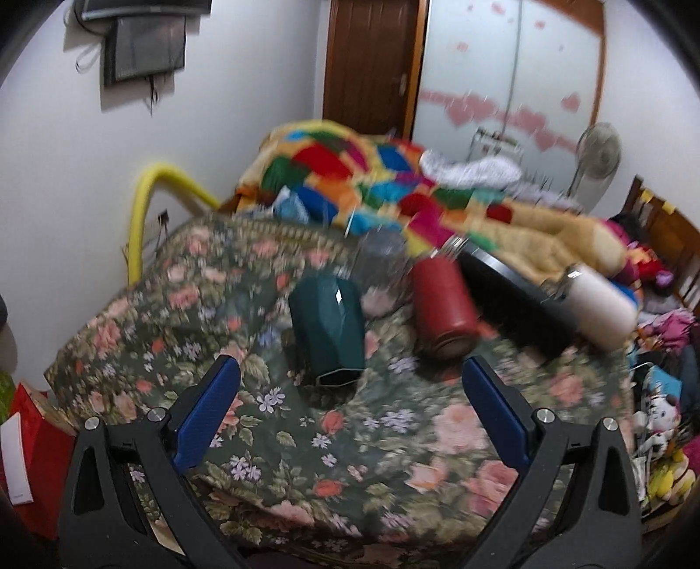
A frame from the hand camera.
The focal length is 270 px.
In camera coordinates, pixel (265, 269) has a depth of 14 inches.
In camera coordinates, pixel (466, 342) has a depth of 9 inches.
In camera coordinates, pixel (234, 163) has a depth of 59 inches.
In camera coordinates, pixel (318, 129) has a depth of 32 inches.
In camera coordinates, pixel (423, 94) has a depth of 63 inches.
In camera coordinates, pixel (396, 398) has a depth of 9 inches.
